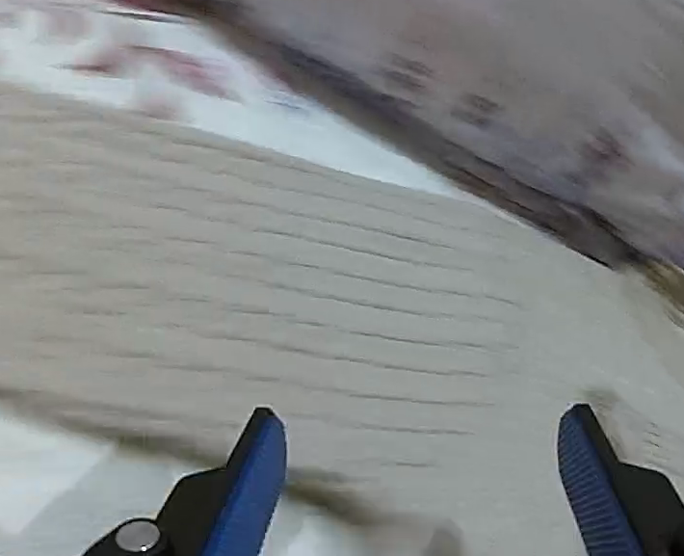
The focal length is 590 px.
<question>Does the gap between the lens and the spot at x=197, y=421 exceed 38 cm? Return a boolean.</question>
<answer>False</answer>
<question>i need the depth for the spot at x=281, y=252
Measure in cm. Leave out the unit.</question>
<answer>20.7</answer>
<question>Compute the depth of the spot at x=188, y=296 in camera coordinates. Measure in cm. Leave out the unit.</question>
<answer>17.8</answer>
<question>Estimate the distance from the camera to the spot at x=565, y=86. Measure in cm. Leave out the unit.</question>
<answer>23.4</answer>
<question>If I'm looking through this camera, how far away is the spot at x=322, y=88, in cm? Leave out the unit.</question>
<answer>27.5</answer>
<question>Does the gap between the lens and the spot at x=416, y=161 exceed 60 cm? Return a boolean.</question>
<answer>False</answer>
